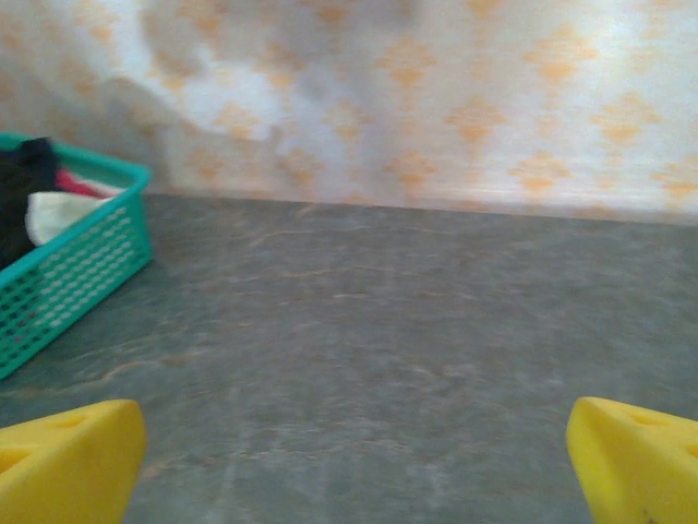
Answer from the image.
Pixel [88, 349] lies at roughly 16.2 in from the camera.
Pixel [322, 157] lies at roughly 20.8 in from the camera.
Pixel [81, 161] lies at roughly 19.2 in from the camera.
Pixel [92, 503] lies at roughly 3.0 in from the camera.
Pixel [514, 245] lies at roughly 17.5 in from the camera.
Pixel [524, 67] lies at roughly 15.9 in from the camera.
